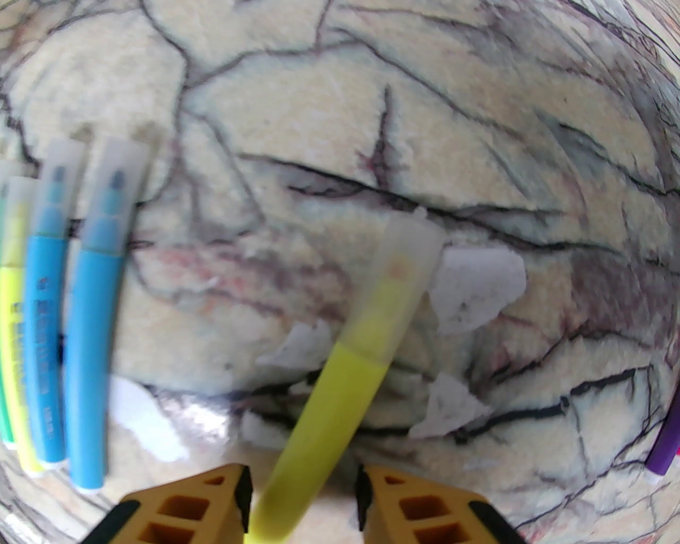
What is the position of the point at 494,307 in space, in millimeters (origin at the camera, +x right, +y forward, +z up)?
(53, 90, -9)

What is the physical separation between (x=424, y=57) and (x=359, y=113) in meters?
0.03

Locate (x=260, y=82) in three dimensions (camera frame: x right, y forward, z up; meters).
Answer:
(-0.014, 0.097, 0.059)

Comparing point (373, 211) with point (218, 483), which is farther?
point (373, 211)

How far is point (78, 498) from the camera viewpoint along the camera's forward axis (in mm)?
114

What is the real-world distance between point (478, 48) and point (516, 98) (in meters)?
0.02

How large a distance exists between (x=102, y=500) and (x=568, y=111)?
0.775ft

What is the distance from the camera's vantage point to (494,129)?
0.288ft

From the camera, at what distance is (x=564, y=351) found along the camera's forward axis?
0.09 meters

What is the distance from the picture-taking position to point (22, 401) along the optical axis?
102 mm

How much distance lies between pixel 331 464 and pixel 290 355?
33mm

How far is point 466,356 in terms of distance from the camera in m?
0.09

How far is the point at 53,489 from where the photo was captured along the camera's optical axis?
117mm

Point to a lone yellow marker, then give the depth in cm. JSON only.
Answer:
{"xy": [340, 382], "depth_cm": 8.7}

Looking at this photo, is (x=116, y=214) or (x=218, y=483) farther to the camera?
(x=116, y=214)

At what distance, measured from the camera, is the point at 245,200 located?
0.321 feet

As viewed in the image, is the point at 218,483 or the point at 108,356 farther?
the point at 108,356

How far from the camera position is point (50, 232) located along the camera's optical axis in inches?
3.87
